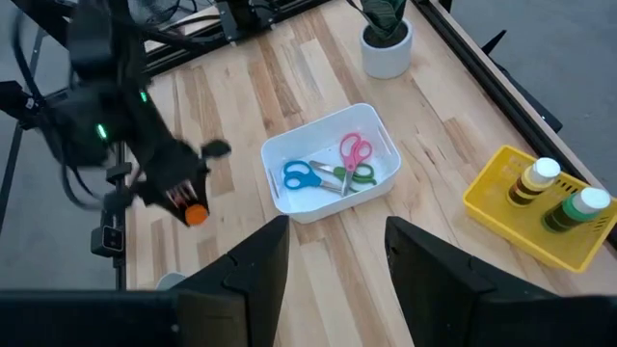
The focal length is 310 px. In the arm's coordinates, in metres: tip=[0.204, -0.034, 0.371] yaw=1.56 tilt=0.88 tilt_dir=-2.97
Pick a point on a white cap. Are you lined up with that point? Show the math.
White cap: at (592, 200)
Spot straight below the gripper: (373, 316)
Offset right in the picture: about 0.260 m
Offset up in the picture: about 0.109 m
Picture right, in the arm's axes = (cos(yaw), sin(yaw)) = (cos(1.56), sin(1.56)) = (0.011, 1.000)
Picture up, in the arm's axes = (-sin(yaw), cos(yaw)) = (-1.000, 0.011)
Move = offset right * picture right + offset up * picture up = 0.260 * (0.011, 1.000) + 0.109 * (-1.000, 0.011) = (-0.106, 0.261) m
New position = tip + move = (0.204, -0.034) + (-0.106, 0.261) = (0.098, 0.227) m
Distance to move = sqrt((-0.106)^2 + 0.261^2) = 0.282 m
Lined up (within 0.02 m)? 0.282 >= 0.02, so no
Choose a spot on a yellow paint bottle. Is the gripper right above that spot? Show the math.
Yellow paint bottle: at (538, 176)
Spot straight below the gripper: (373, 316)
Offset right in the picture: about 0.218 m
Offset up in the picture: about 0.147 m
Picture right, in the arm's axes = (cos(yaw), sin(yaw)) = (cos(1.56), sin(1.56)) = (0.011, 1.000)
Picture up, in the arm's axes = (-sin(yaw), cos(yaw)) = (-1.000, 0.011)
Move = offset right * picture right + offset up * picture up = 0.218 * (0.011, 1.000) + 0.147 * (-1.000, 0.011) = (-0.145, 0.220) m
New position = tip + move = (0.204, -0.034) + (-0.145, 0.220) = (0.059, 0.186) m
Distance to move = sqrt((-0.145)^2 + 0.220^2) = 0.263 m
Lined up (within 0.02 m)? 0.263 >= 0.02, so no
